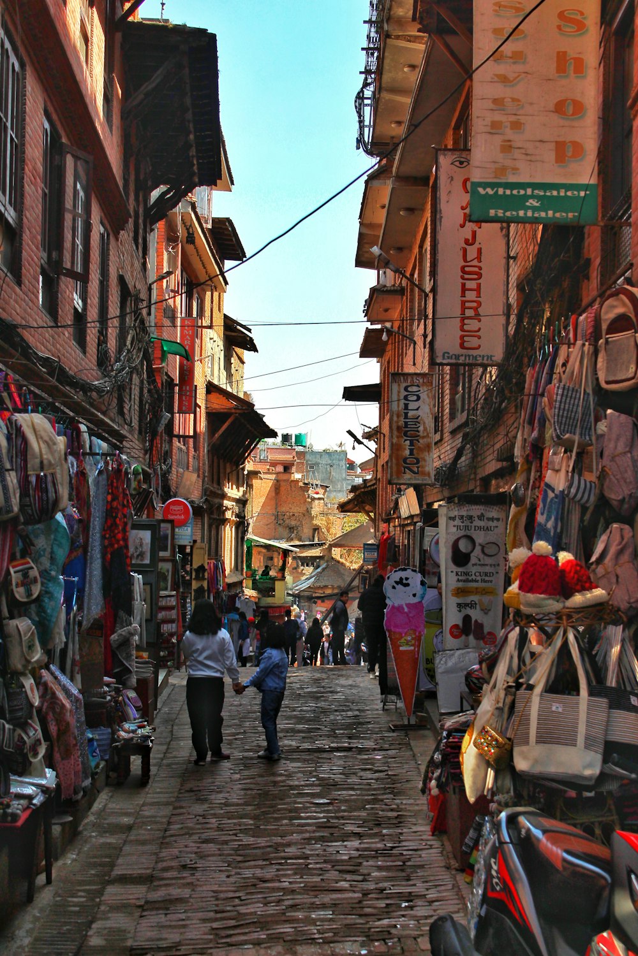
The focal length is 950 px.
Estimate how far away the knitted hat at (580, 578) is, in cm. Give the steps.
Opposite edges: (570, 553), (570, 608)
True span ≈ 28.6 cm
Apparent span = 608 − 553 = 55 px
Depth = focal length × true span / apparent span = 950 × 28.6 / 55 = 494.0 cm
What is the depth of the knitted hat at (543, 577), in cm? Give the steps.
Opposite edges: (536, 542), (545, 613)
True span ≈ 37.2 cm
Apparent span = √((545 − 536)² + (613 − 542)²) = 72 px
Depth = focal length × true span / apparent span = 950 × 37.2 / 72 = 490.8 cm
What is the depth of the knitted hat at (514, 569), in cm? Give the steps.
Opposite edges: (520, 547), (509, 608)
True span ≈ 36.3 cm
Apparent span = √((520 − 509)² + (608 − 547)²) = 62 px
Depth = focal length × true span / apparent span = 950 × 36.3 / 62 = 556.2 cm
